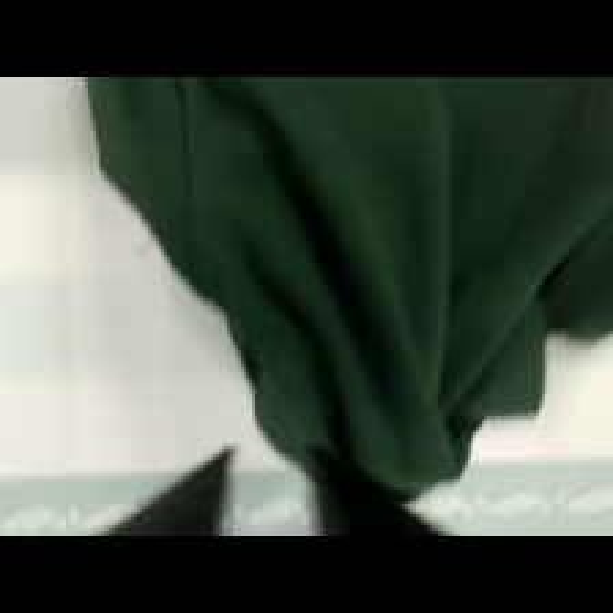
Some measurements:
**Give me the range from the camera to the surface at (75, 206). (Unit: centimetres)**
Estimated at 26.5 cm.

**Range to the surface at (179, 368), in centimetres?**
Somewhere near 27.7 cm.

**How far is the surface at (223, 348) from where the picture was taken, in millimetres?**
Close to 276 mm.

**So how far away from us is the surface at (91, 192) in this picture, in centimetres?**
Close to 26.4 cm.

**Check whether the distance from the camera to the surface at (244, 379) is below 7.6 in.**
No.

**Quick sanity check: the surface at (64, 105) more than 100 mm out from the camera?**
Yes.

